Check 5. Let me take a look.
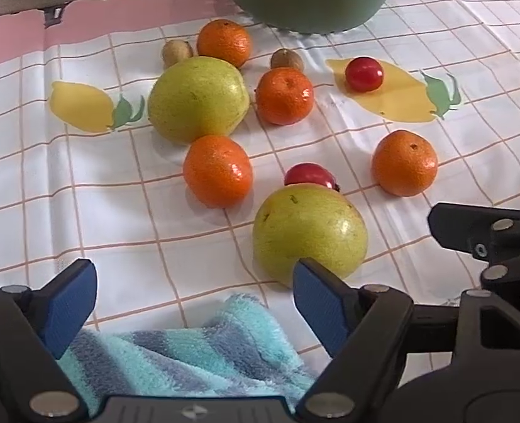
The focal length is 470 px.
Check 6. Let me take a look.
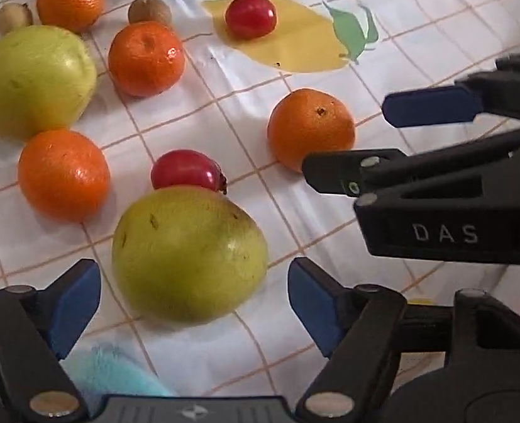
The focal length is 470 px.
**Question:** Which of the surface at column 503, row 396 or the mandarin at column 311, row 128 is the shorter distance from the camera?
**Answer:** The surface at column 503, row 396.

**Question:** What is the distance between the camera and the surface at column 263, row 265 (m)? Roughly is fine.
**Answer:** Roughly 0.21 metres.

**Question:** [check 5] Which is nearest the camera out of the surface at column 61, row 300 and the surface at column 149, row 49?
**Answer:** The surface at column 61, row 300.

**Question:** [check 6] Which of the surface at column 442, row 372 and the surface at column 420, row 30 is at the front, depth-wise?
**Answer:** The surface at column 442, row 372.

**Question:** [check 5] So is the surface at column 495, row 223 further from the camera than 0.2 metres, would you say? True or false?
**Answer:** False.

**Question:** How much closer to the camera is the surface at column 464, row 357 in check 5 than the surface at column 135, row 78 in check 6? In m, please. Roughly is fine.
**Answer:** 0.17 metres.

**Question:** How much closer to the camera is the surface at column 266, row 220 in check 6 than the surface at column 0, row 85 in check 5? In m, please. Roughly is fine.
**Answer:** 0.10 metres.

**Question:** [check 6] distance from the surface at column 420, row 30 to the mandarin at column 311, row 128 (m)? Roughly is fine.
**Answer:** Roughly 0.16 metres.

